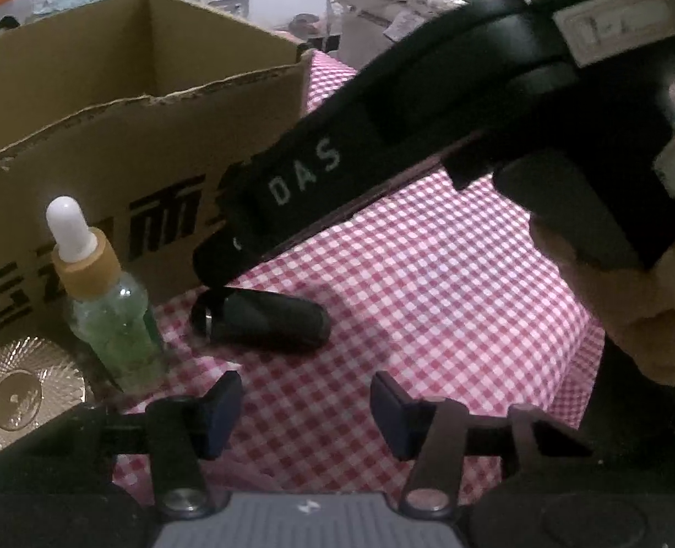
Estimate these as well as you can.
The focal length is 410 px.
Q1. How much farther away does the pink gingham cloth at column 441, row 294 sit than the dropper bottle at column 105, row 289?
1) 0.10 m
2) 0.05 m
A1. 1

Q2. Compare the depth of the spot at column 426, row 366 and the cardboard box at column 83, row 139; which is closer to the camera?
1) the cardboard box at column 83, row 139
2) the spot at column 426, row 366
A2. 1

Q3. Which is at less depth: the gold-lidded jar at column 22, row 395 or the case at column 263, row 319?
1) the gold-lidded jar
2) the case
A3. 1

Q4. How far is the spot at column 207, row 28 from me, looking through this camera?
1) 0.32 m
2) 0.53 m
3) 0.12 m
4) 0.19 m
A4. 4

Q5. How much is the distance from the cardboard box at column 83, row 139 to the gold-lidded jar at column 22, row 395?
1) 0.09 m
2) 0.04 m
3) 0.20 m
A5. 1

